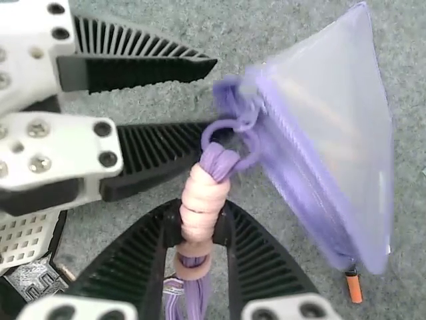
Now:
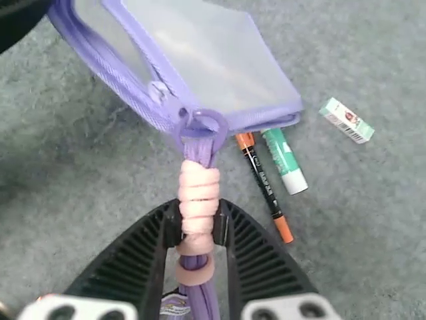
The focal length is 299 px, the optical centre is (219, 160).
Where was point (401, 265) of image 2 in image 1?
out of view
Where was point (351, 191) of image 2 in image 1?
out of view
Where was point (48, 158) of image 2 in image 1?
hidden
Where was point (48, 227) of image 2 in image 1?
hidden
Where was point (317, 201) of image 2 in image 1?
[396, 267]
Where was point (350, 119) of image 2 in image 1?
out of view
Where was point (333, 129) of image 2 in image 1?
out of view
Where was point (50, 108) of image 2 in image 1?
[153, 121]
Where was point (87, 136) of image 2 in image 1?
hidden
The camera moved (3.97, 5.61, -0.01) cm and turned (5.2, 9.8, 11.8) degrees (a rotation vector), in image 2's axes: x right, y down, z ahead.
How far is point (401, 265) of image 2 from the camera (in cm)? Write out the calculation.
Same point in image 1: out of view, so can't triangulate
Depth ≈ 30.6 cm
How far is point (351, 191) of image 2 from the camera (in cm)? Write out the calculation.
Same point in image 1: out of view, so can't triangulate
Depth ≈ 31.4 cm
